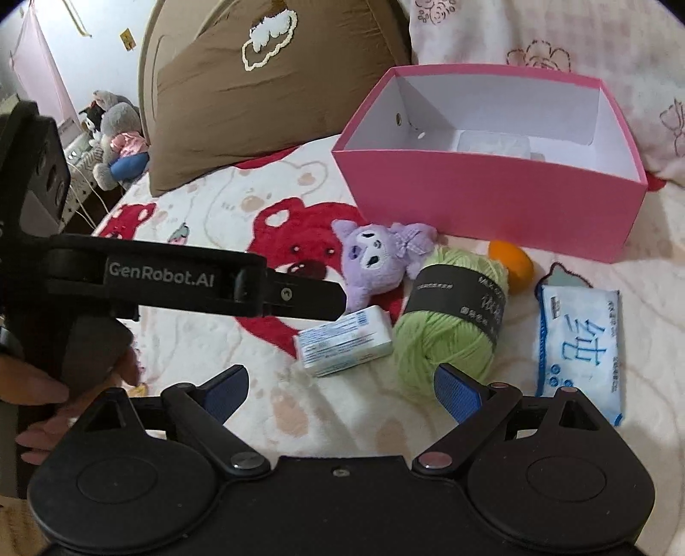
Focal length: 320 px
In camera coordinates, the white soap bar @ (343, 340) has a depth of 27.3 centimetres.
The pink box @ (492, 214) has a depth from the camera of 25.7 centimetres.
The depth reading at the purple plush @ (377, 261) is 28.8 centimetres.
